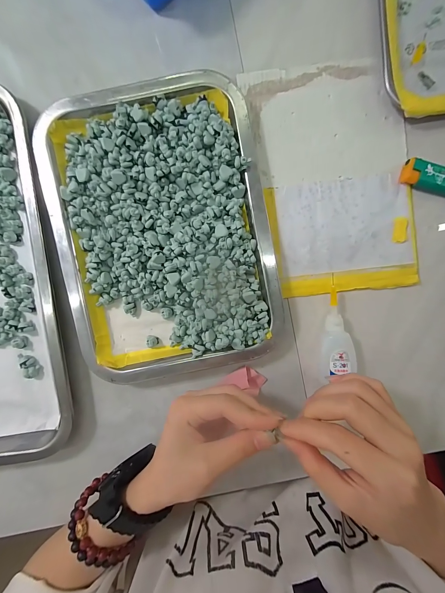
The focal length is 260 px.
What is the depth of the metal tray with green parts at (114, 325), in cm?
24.0
